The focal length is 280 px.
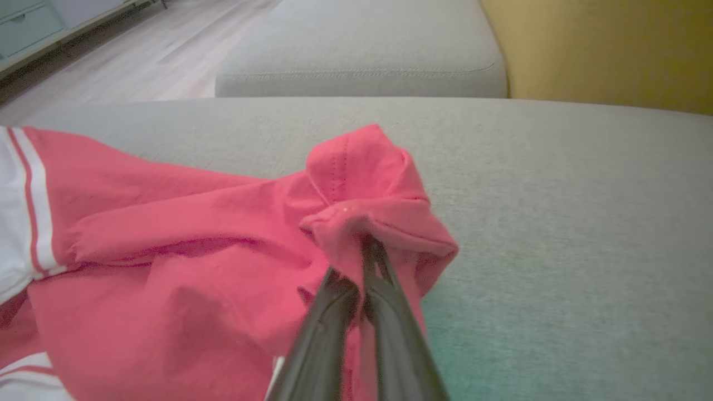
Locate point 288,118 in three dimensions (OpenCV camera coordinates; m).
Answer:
(-0.075, -0.116, 0.304)

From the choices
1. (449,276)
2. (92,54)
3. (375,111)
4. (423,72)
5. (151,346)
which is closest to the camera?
(151,346)

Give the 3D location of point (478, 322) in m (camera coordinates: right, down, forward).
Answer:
(0.067, 0.055, 0.149)

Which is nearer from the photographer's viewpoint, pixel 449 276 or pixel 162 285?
pixel 162 285

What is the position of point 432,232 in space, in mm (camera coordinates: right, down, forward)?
(30, 4, 107)

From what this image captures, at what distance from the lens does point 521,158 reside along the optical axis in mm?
227

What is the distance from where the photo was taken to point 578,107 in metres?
0.289

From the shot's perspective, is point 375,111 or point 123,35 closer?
point 375,111

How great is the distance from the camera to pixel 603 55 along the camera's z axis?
337 millimetres

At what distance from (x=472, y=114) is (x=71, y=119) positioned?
0.537 meters

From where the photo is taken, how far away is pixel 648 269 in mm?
160

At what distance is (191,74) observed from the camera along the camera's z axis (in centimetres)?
133.6

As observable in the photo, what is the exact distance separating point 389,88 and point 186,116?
311mm

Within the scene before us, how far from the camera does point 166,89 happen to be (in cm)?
125.5

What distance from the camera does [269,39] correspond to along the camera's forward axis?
1.722ft

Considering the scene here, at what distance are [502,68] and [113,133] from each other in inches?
23.05

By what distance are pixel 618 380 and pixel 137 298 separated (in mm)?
259

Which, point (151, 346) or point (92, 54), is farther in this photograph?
point (92, 54)

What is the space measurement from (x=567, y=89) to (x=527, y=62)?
0.286ft

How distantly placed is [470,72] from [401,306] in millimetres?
494

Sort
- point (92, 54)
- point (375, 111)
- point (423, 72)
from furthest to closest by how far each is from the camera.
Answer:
point (92, 54) > point (423, 72) > point (375, 111)

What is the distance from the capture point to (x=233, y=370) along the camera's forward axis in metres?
0.126

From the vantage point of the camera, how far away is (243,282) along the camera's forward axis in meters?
0.144
